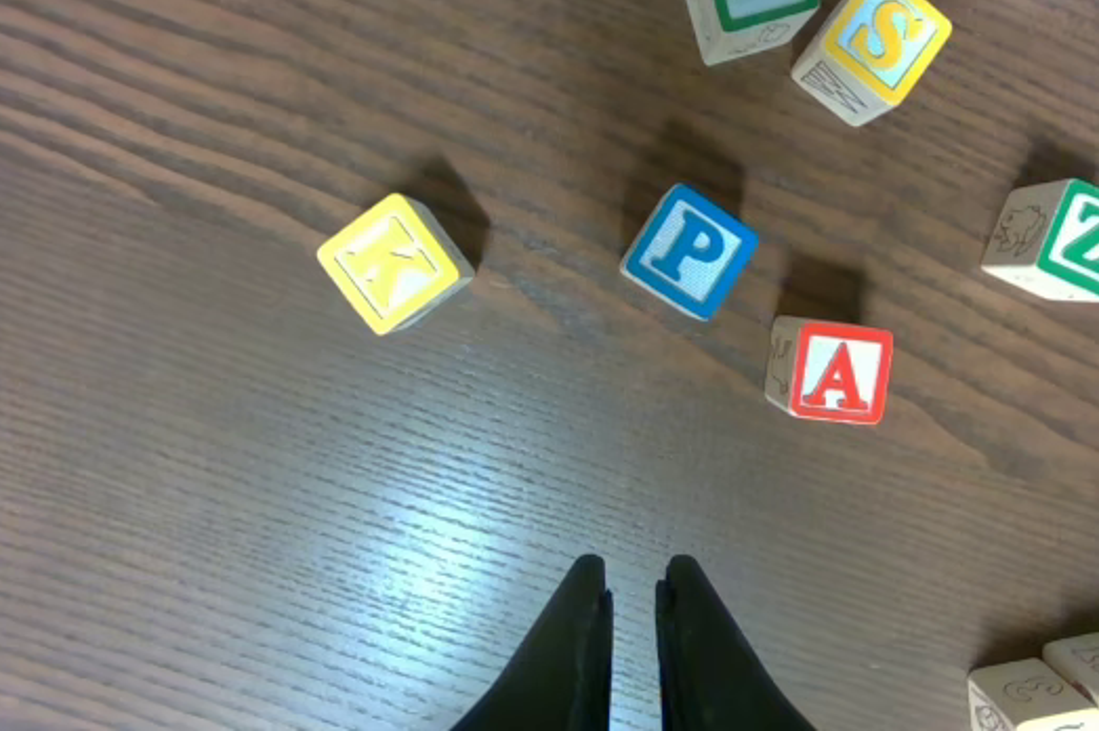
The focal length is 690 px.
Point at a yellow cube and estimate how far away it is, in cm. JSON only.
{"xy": [398, 267], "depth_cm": 19.3}
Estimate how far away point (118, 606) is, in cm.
22.9
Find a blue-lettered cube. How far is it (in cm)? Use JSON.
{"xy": [692, 251], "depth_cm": 19.9}
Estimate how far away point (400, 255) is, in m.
0.19
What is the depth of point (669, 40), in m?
0.22
